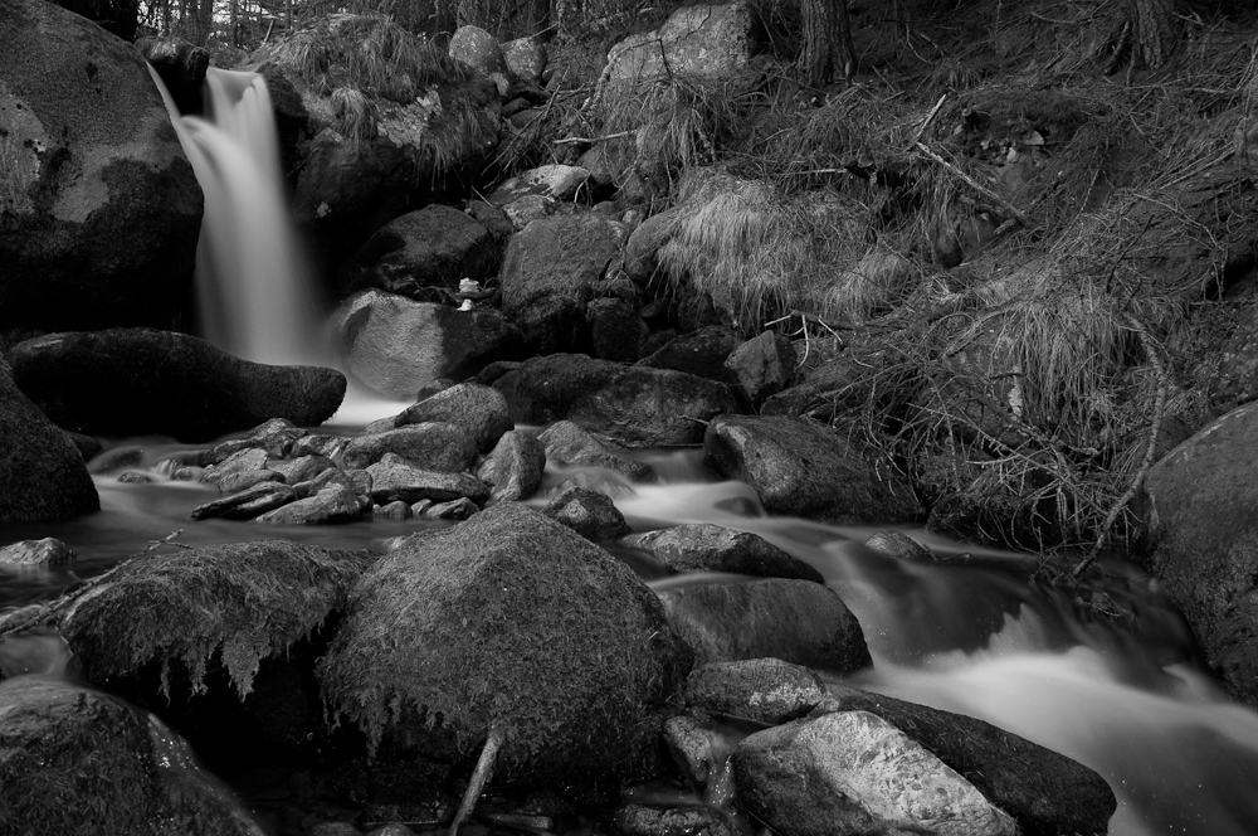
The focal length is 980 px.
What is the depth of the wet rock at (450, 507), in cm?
530.1
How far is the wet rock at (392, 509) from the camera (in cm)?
527.3
